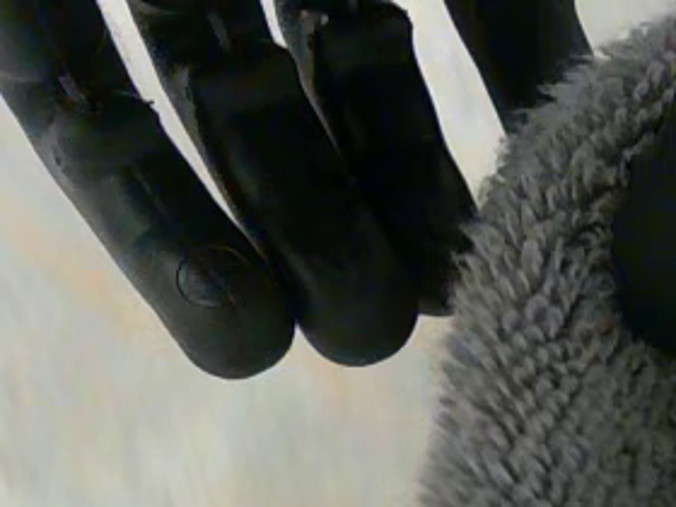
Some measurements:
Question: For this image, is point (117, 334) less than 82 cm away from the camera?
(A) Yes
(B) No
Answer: (A)

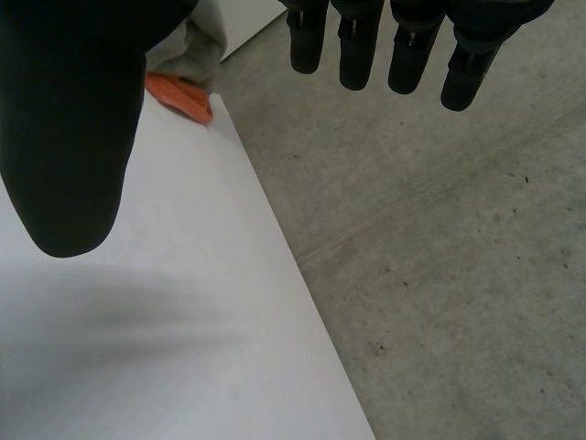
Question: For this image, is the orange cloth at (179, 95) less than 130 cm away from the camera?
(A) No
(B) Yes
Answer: (B)

